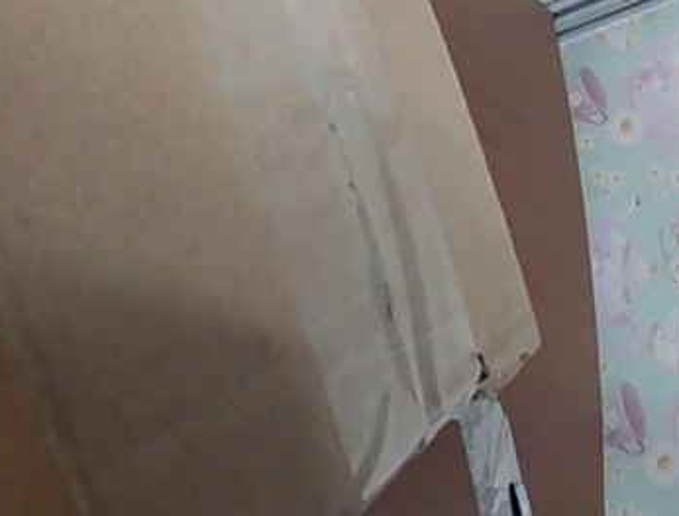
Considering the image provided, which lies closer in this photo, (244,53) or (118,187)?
(118,187)

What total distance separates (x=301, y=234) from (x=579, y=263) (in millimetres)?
597

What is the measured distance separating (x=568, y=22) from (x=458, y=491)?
1.835 ft

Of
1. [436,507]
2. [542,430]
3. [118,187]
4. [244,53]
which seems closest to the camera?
[118,187]

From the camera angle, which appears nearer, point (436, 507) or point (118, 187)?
point (118, 187)

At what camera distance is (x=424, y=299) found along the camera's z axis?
0.14m

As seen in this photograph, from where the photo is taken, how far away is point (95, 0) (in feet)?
0.31

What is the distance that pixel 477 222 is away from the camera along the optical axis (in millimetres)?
167

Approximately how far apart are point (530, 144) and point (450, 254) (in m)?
0.52

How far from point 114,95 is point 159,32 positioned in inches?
0.51

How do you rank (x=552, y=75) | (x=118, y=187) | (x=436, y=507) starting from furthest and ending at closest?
(x=552, y=75)
(x=436, y=507)
(x=118, y=187)

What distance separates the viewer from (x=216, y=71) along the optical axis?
0.11 meters

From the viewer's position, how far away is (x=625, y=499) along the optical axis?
2.276ft

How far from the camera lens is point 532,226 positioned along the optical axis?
0.61 metres

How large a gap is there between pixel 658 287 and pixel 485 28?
0.29 meters

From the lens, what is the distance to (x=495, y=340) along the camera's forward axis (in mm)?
161

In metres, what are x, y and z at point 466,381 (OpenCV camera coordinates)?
(0.023, 0.023, 0.149)

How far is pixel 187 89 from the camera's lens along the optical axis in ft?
0.34

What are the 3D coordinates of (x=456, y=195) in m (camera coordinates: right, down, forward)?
(0.023, -0.012, 0.161)

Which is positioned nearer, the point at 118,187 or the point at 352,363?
the point at 118,187

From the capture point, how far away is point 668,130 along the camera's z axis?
754mm

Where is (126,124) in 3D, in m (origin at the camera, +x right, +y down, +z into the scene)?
(-0.025, -0.016, 0.096)
